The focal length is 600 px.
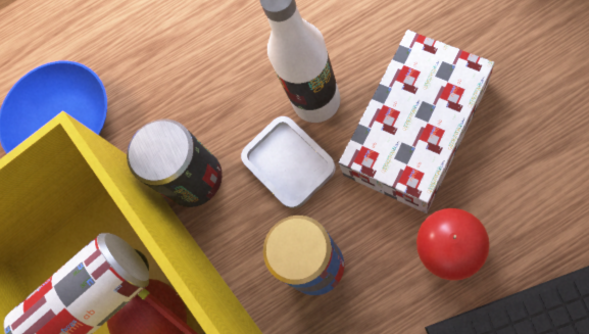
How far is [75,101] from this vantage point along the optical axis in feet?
2.653

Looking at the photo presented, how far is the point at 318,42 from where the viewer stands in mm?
603

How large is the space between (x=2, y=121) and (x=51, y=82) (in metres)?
0.077

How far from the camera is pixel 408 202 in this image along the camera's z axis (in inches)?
26.53

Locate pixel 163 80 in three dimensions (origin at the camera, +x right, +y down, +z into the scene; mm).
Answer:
(-171, -114, 798)

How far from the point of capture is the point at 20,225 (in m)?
0.698

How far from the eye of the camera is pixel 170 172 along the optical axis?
63.5 centimetres

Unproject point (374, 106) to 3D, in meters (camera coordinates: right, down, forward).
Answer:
(0.090, -0.068, 0.674)

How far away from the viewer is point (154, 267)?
2.367 ft

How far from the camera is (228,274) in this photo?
0.705m

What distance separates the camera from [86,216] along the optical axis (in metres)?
0.758

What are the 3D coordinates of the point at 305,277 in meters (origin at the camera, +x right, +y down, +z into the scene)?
(0.011, 0.103, 0.564)

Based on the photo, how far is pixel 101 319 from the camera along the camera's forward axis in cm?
56.8
